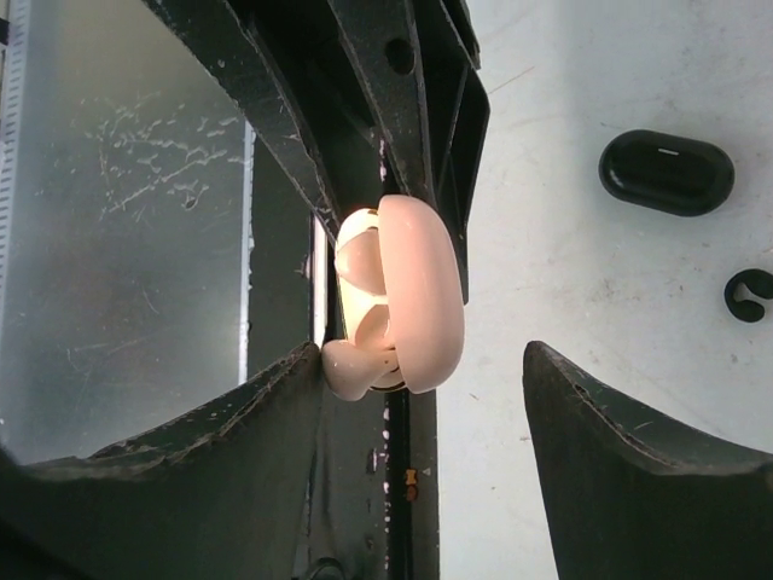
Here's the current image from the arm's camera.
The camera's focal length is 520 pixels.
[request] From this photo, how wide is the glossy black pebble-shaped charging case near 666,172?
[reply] 39 millimeters
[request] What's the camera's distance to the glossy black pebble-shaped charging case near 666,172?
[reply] 267 millimeters
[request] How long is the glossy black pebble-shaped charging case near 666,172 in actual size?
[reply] 66 millimeters
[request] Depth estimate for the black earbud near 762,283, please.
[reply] 254 millimeters
